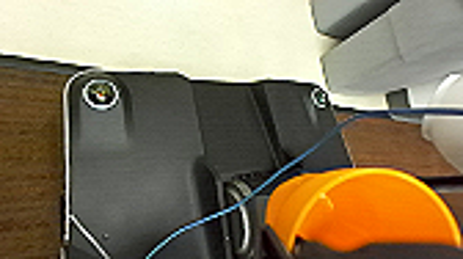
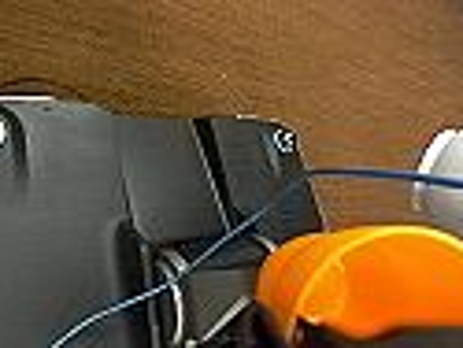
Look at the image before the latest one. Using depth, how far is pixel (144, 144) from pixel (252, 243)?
roughly 9.5 inches
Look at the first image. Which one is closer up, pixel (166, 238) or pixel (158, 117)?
Pixel (166, 238) is closer to the camera.
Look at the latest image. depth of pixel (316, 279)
It's about 6.3 inches away.
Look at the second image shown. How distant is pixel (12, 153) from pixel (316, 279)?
Roughly 16.0 inches.
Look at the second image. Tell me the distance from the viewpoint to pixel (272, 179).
Estimated at 26.6 inches.
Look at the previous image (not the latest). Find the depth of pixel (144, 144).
17.2 inches.
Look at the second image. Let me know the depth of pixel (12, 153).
16.0 inches.
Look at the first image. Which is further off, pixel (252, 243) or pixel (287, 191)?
Pixel (252, 243).
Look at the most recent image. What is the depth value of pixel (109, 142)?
It's roughly 19.1 inches from the lens.
